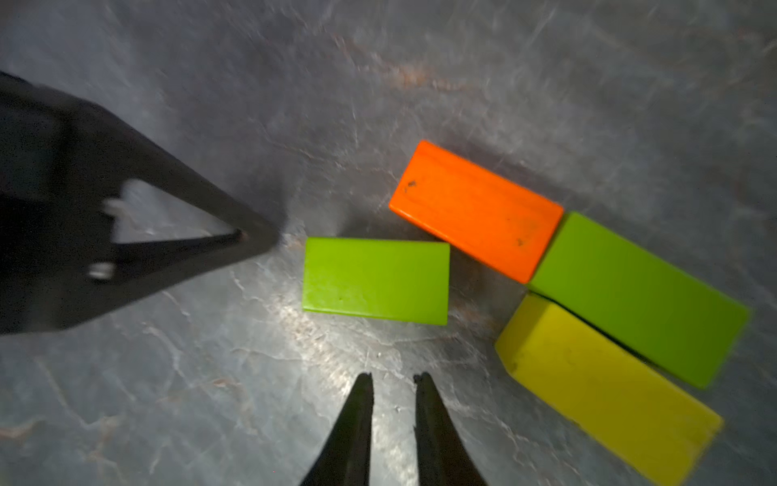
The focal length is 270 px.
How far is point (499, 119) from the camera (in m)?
0.13
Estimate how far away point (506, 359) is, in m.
0.10
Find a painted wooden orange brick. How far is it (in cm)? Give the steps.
Position in the image: (489, 216)
Edges: (403, 175), (546, 247)
Size in pixels = sqrt((546 - 403)^2 + (247 - 175)^2) = 160 px
Actual size ≈ 5.6 cm
Distance from the camera = focal length * actual size / size in pixels = 270 * 5.6 / 160 = 9.4 cm
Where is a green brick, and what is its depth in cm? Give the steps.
Position in the image: (667, 316)
Edges: (615, 339), (661, 259)
Size in pixels = sqrt((661 - 615)^2 + (339 - 259)^2) = 92 px
Actual size ≈ 2.8 cm
Distance from the camera = focal length * actual size / size in pixels = 270 * 2.8 / 92 = 8.2 cm
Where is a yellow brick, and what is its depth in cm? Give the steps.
Position in the image: (657, 427)
Edges: (579, 425), (629, 354)
Size in pixels = sqrt((629 - 579)^2 + (425 - 354)^2) = 87 px
Actual size ≈ 2.7 cm
Distance from the camera = focal length * actual size / size in pixels = 270 * 2.7 / 87 = 8.4 cm
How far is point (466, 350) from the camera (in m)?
0.12
